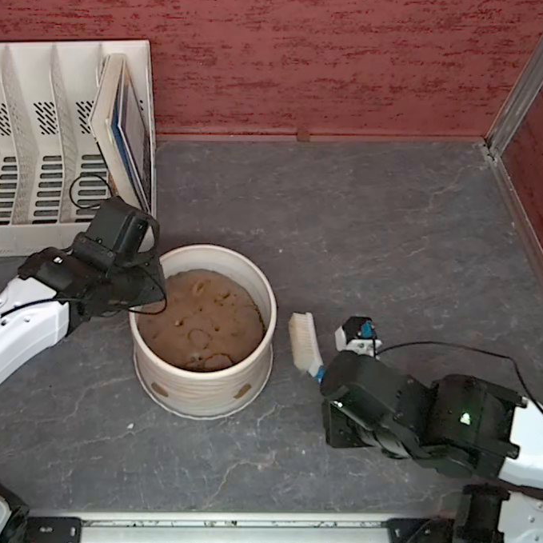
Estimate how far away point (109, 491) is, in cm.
80.3
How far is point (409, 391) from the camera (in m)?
0.57
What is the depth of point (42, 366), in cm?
91.9
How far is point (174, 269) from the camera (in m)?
0.88
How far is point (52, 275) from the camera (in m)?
0.58
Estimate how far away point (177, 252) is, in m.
0.86
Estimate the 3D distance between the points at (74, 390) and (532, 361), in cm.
72.9
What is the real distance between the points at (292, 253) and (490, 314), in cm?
34.8
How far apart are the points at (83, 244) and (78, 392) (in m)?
0.35
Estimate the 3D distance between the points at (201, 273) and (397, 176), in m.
0.52
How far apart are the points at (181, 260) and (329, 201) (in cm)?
40.7
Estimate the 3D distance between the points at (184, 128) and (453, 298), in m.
0.62
